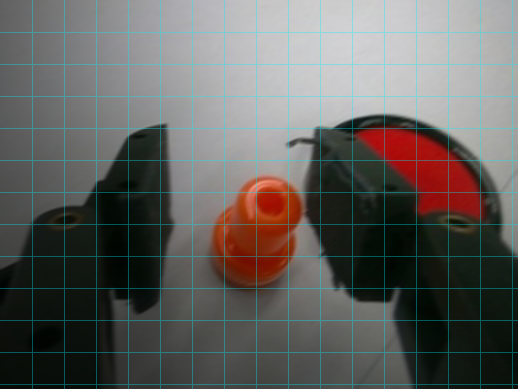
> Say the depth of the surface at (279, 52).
roughly 197 mm
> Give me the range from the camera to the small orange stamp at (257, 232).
roughly 101 mm
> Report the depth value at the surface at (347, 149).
roughly 102 mm
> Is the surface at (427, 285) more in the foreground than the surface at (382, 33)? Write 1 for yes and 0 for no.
1
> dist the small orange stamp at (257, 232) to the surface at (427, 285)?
roughly 41 mm
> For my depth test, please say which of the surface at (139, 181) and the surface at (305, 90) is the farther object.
the surface at (305, 90)
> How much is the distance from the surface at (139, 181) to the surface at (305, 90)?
roughly 123 mm
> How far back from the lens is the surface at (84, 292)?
roughly 56 mm
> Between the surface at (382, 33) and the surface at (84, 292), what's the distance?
roughly 212 mm
